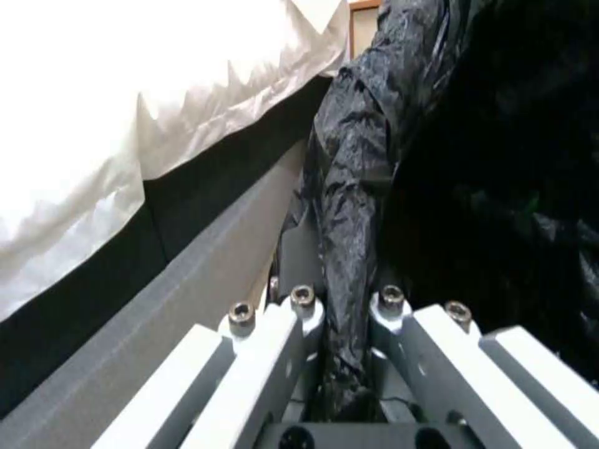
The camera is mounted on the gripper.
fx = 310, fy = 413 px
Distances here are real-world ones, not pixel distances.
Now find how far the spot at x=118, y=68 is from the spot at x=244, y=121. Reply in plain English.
Somewhere around 0.255 meters.

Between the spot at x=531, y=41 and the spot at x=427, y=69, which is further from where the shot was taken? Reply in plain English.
That would be the spot at x=531, y=41.

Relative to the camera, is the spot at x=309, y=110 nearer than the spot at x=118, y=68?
No

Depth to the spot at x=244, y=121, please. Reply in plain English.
Looks like 0.576 meters.

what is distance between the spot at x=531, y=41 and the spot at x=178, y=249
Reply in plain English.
0.498 meters

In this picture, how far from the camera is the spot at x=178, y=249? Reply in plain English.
The camera is 0.517 meters from the spot at x=178, y=249.

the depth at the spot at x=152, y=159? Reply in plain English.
Close to 0.402 meters.

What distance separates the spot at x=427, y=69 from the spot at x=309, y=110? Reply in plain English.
Just about 0.789 meters.

